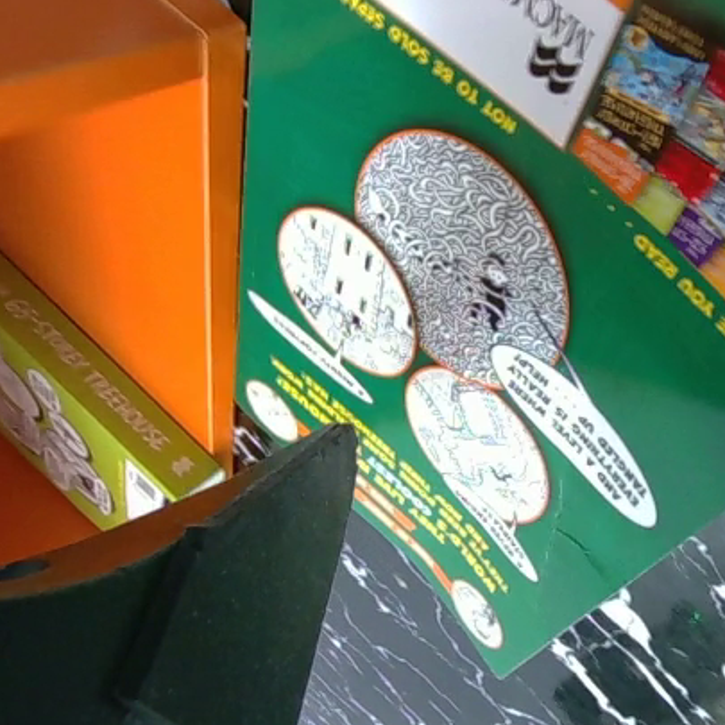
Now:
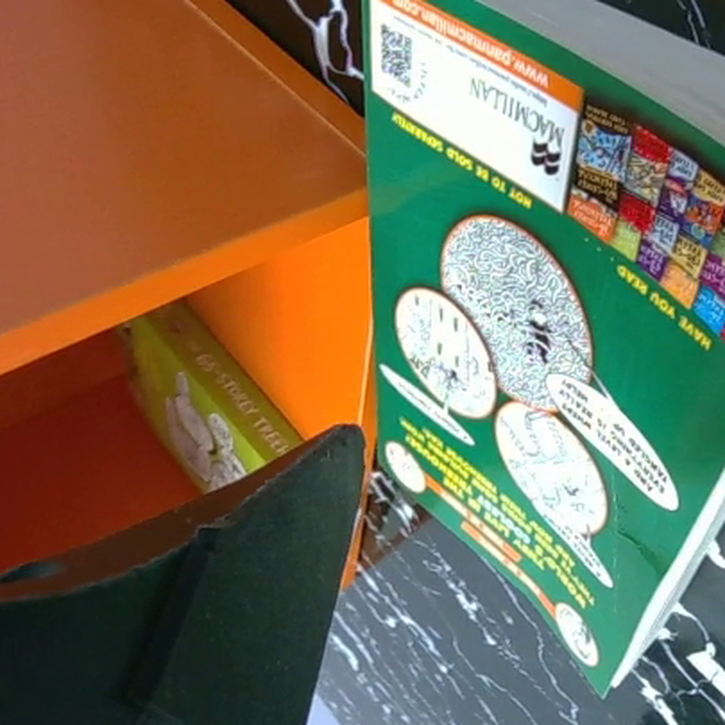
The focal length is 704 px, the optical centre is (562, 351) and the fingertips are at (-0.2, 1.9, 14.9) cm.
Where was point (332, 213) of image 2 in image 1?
[151, 66]
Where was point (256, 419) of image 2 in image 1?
[87, 374]
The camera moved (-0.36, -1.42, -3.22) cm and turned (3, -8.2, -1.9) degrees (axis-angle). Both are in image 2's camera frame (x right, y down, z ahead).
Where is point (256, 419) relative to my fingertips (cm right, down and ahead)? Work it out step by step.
Match in image 1: (87, 374)
Lens distortion: small, but the shift is too small to rely on once the turn is undone
Estimated depth ≈ 35.7 cm
Right of the camera = (x - centre x) × depth / focal length = (256 - 562) × 35.7 / 704 = -15.5 cm
Down from the camera = (y - centre y) × depth / focal length = (419 - 351) × 35.7 / 704 = 3.4 cm
From the fingertips = (right, down, depth) - fingertips = (-15.5, 3.4, 35.7) - (-0.2, 1.9, 14.9) = (-15.3, 1.5, 20.8) cm
Is that point where the fingertips would close? no
